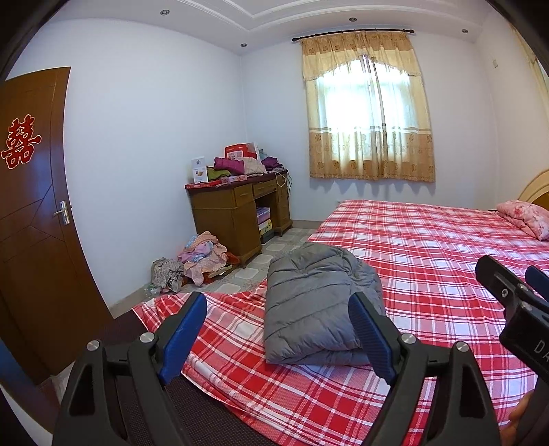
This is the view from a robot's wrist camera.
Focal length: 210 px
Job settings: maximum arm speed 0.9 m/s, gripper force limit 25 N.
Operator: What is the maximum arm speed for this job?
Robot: 0.9 m/s
Operator: I need to know if the red-and-white plaid sheet located at (429, 246) is closer than 60 inches to the camera.
Robot: Yes.
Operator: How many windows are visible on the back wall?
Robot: One window
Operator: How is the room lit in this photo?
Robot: The room is brightly lit, with strong daylight coming through the curtained window.
Operator: Range to the grey quilted puffer jacket located at (315, 302) (inches)?
Robot: 15.0 inches.
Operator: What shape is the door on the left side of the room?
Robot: It is a tall rectangle, appearing tilted from this camera angle.
Operator: Is pixel (208, 390) nearer to the camera than pixel (424, 318), or the other way round?
Robot: Pixel (208, 390).
